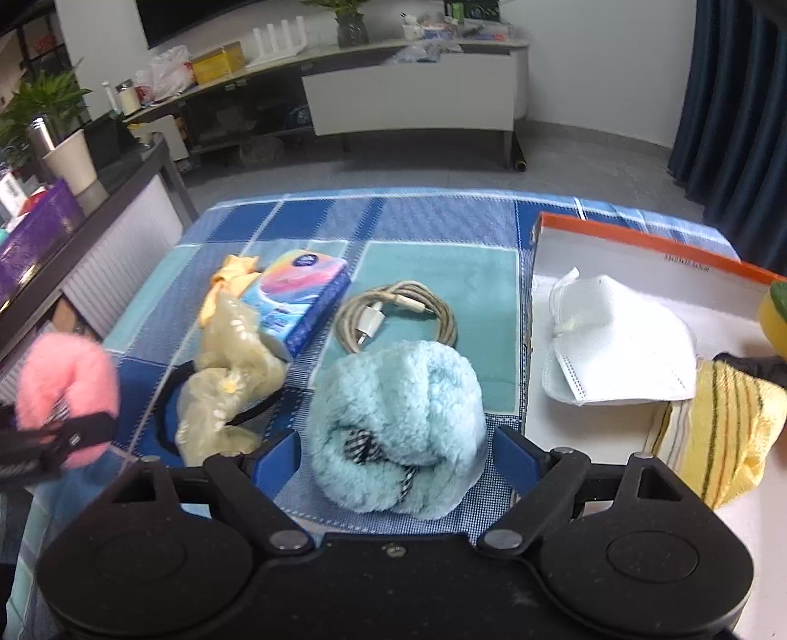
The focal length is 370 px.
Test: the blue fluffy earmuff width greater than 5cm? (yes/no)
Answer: yes
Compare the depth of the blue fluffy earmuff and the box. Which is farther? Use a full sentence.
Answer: Of the blue fluffy earmuff and the box, the one sitting further away is the box.
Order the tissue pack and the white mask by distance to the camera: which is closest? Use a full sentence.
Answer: Of the two, the tissue pack and the white mask, the one nearest the camera is the white mask.
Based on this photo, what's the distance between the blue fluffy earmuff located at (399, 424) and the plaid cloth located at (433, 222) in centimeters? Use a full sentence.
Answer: From the blue fluffy earmuff to the plaid cloth it is 20.8cm.
